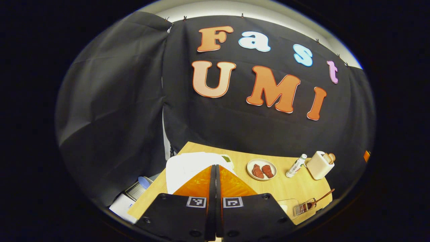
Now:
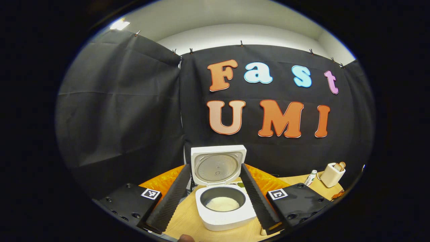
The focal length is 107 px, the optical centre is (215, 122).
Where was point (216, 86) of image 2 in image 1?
[205, 47]
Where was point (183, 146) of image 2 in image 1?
[162, 109]
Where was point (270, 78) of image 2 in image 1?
[268, 48]
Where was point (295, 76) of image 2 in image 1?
[295, 53]
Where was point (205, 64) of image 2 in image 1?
[197, 28]
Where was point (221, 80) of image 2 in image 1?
[212, 42]
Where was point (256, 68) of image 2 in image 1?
[253, 36]
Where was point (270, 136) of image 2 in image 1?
[260, 105]
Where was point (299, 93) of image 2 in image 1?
[297, 69]
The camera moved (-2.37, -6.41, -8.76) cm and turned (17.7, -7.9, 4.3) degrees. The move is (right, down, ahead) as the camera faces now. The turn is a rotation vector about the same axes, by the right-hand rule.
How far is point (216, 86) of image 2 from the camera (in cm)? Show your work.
In image 1: (205, 47)
Lens distortion: too large to triangulate
Estimated depth ≈ 84.6 cm
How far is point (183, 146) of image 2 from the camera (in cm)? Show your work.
In image 1: (162, 109)
Lens distortion: too large to triangulate
Estimated depth ≈ 99.3 cm
